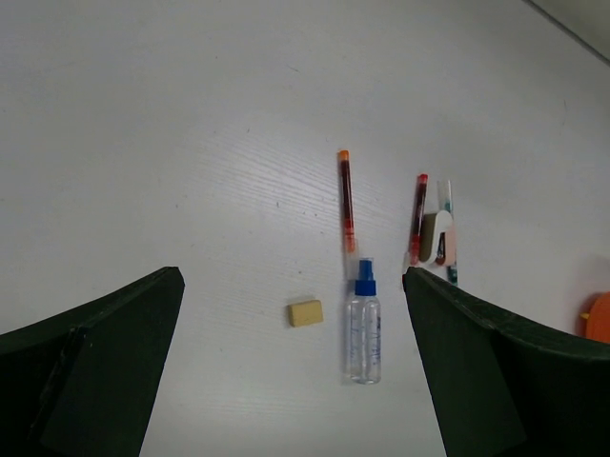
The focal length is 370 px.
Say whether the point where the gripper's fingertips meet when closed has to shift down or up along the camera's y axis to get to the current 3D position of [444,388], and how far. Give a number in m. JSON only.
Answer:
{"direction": "down", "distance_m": 0.030}

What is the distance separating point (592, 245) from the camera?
0.59m

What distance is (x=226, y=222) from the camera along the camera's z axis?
35.8 cm

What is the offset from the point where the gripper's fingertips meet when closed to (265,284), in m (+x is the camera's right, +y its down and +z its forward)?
(-0.036, 0.034, 0.221)

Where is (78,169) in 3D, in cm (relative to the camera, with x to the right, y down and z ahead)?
(-19.3, -5.4, 31.1)

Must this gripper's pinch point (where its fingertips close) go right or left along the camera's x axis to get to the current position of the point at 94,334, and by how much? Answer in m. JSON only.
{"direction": "left", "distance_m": 0.045}

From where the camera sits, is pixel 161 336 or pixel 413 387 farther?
pixel 413 387

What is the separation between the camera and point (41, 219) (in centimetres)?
29.8

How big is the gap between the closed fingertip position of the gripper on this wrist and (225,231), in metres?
0.22

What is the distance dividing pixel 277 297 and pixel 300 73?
23.8 cm

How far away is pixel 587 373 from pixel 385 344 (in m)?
0.39

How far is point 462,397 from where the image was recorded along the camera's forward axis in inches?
3.84

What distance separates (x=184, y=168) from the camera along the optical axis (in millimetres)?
345

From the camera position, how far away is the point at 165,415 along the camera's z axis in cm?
32.7

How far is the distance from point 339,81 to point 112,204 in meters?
0.27

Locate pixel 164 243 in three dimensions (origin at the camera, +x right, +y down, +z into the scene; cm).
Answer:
(-12.9, 0.8, 33.5)

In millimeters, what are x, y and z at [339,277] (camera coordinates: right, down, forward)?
(35, 47, 404)

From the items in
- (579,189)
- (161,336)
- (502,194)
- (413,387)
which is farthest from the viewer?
(579,189)

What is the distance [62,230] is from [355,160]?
0.960 feet

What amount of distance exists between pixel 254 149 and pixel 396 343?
0.27 meters

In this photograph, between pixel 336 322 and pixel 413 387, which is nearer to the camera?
pixel 336 322

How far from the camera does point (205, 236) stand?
35.0 centimetres

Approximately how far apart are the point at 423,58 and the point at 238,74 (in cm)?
24.5

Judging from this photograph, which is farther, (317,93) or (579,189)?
(579,189)

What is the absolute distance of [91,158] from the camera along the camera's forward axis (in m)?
0.32

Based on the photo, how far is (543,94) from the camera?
56.1cm

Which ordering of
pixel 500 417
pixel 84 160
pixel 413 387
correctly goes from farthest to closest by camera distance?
1. pixel 413 387
2. pixel 84 160
3. pixel 500 417
